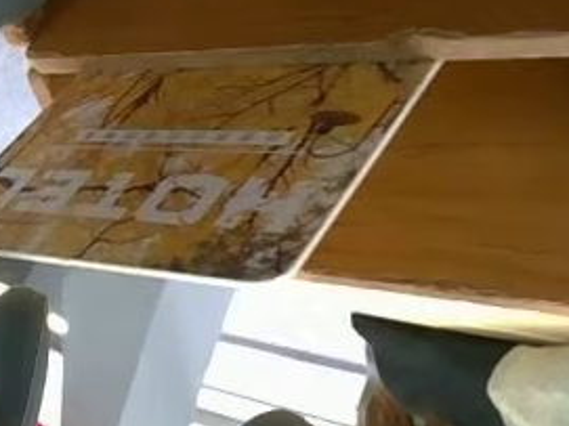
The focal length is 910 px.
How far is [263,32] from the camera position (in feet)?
0.382

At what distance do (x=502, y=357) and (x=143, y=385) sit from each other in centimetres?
73.2

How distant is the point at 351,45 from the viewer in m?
0.110

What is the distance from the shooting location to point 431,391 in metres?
0.577

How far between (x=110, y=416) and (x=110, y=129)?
107.0 centimetres

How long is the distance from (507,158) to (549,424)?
0.400 meters

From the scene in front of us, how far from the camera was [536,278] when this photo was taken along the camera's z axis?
114 millimetres

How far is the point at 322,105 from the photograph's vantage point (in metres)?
0.106

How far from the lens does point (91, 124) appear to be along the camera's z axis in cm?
12.0

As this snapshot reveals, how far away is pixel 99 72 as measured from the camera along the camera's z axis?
0.429 feet

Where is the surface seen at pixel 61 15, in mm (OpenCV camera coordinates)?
(-34, -30, 137)

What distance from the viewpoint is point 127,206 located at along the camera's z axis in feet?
0.332

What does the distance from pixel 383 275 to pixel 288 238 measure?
0.119ft

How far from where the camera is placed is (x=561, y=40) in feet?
0.325

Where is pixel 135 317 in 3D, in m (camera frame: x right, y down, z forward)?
(-0.197, 0.138, 1.183)

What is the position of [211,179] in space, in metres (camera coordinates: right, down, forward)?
(-0.008, -0.004, 0.101)
